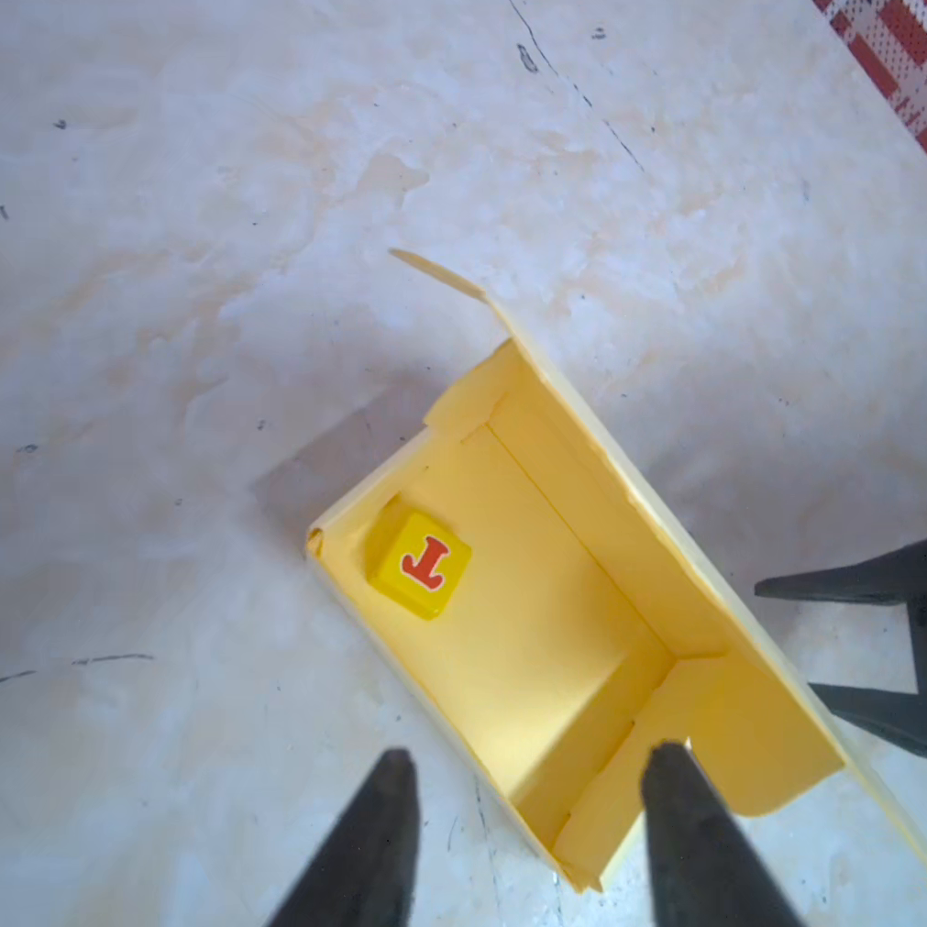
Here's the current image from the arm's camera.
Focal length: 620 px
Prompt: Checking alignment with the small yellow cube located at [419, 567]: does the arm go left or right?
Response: left

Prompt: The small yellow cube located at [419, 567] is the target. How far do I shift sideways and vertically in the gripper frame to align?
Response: 4.2 centimetres to the left, then 6.6 centimetres down

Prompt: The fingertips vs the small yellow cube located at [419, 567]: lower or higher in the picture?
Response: lower

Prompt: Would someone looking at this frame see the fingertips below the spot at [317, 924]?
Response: no

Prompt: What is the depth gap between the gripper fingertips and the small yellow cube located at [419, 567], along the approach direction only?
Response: 13.4 centimetres

